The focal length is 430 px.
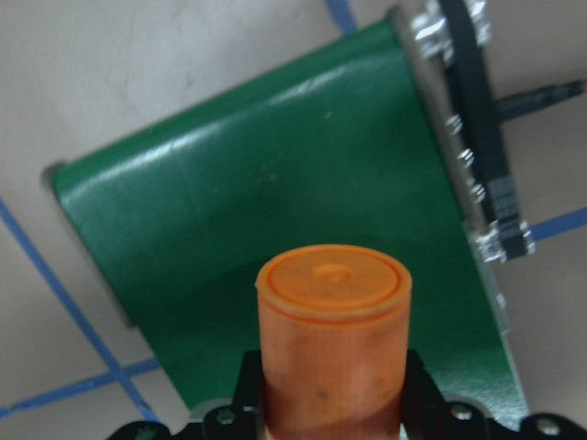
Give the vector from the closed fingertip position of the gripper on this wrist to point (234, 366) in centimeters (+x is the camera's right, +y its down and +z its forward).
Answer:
(-4.0, 0.8, 3.2)

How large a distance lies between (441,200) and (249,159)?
0.235ft

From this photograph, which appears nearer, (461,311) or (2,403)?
(461,311)

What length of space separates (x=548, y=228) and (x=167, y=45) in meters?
0.223

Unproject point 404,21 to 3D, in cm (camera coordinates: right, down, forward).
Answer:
(3.5, -6.5, 13.8)

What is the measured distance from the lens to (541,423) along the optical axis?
10.1 cm

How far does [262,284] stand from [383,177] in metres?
0.060

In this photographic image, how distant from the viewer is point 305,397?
12.3cm

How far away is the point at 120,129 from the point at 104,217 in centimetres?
9.1

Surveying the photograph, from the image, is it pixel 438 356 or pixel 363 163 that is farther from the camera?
pixel 438 356

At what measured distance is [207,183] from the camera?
161 mm

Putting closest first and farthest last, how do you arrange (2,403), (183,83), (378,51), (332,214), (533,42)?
(378,51), (332,214), (533,42), (183,83), (2,403)

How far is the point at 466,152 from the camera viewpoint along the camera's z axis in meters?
0.167

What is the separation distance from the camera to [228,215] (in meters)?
0.166

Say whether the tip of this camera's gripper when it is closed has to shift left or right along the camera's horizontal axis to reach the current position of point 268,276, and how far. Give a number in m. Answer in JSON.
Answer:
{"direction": "left", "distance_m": 0.021}

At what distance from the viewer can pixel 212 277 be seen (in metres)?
0.177

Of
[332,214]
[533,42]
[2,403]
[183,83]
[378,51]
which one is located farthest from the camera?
[2,403]

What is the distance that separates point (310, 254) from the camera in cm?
14.6

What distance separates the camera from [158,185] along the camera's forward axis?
16.4cm

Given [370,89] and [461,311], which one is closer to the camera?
[370,89]

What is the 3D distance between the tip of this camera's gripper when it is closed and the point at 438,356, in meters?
0.053

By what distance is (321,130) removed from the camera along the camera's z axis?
149mm

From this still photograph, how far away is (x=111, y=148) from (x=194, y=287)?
0.214 ft

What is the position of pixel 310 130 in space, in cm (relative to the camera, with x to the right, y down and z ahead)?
(0.5, -3.2, 15.0)

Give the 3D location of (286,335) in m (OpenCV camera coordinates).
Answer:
(-0.003, 0.032, 0.119)

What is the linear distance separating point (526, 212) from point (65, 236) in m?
0.277

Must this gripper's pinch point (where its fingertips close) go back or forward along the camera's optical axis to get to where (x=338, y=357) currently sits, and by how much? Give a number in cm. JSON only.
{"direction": "back", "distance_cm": 4.4}
